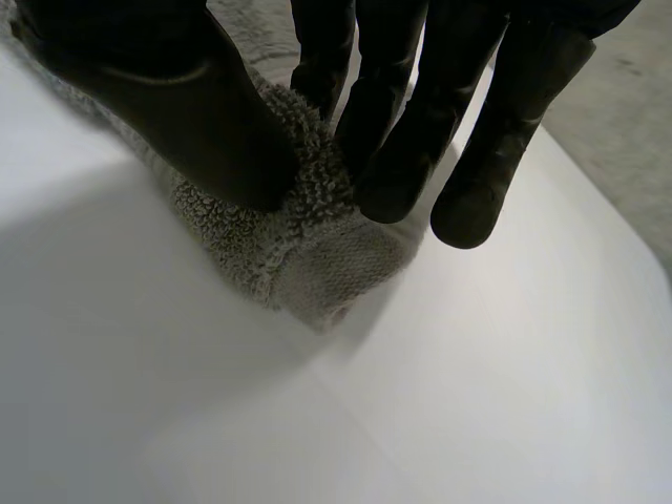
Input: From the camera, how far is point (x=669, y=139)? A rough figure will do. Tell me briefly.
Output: In camera coordinates, point (x=669, y=139) has a depth of 49 centimetres.
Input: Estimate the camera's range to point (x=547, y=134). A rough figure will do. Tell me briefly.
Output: Seen from the camera, point (x=547, y=134) lies at a depth of 54 centimetres.
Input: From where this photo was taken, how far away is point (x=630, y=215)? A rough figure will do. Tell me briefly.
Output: The camera is separated from point (x=630, y=215) by 54 centimetres.
